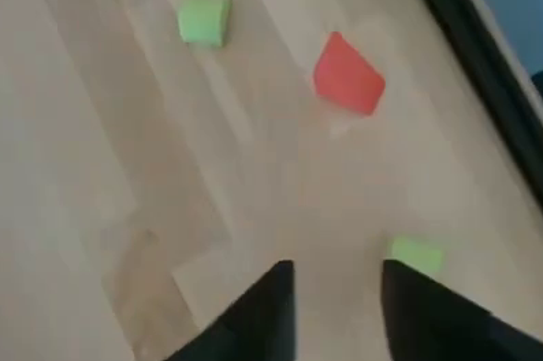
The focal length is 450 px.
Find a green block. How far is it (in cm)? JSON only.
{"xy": [203, 18], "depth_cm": 30.7}
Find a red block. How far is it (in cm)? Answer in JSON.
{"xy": [348, 81], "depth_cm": 31.0}
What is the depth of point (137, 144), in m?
0.316
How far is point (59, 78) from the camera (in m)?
0.322
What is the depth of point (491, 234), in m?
0.297
